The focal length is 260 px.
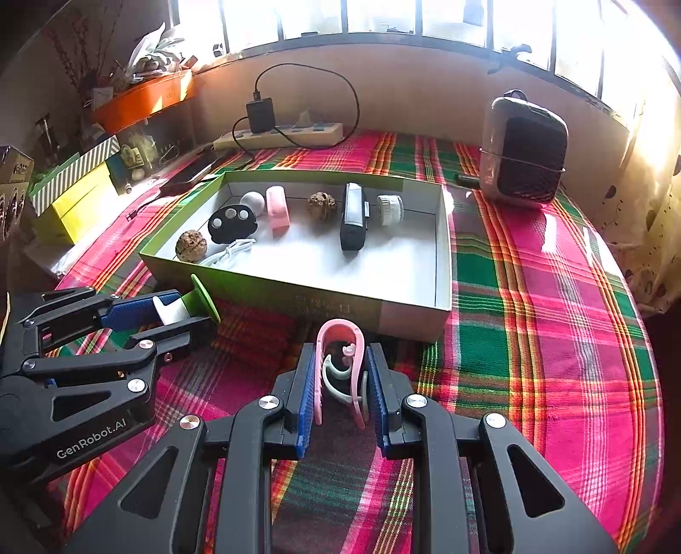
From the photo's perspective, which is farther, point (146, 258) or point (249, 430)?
point (146, 258)

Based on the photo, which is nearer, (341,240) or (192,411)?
(192,411)

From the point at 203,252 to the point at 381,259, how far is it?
0.15 meters

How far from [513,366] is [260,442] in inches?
6.10

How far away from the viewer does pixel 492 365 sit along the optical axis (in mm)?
139

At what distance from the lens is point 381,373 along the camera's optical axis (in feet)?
0.31

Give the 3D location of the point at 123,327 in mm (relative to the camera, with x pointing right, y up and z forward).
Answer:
(-126, -24, 114)

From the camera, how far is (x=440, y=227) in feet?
0.68

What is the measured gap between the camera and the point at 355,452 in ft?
0.38

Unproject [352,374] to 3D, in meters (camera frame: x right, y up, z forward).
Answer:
(0.006, -0.038, 0.108)

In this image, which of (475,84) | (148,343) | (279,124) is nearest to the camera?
(148,343)

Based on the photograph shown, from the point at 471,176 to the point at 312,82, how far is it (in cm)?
37.3

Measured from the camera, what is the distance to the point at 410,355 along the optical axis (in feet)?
0.49

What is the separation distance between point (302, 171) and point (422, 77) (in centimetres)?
35.3

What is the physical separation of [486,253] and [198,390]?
24.9cm

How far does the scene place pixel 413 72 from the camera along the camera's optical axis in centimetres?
35.3

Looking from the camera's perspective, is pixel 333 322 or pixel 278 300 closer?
pixel 333 322

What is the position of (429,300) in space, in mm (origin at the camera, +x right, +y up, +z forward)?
(63, -10, 175)

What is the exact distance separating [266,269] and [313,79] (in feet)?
1.49

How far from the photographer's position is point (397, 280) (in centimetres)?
18.9

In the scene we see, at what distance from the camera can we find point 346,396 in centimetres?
11.1

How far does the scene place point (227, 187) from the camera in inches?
10.92

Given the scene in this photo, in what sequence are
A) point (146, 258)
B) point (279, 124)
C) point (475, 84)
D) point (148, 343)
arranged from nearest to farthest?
point (148, 343) → point (146, 258) → point (475, 84) → point (279, 124)
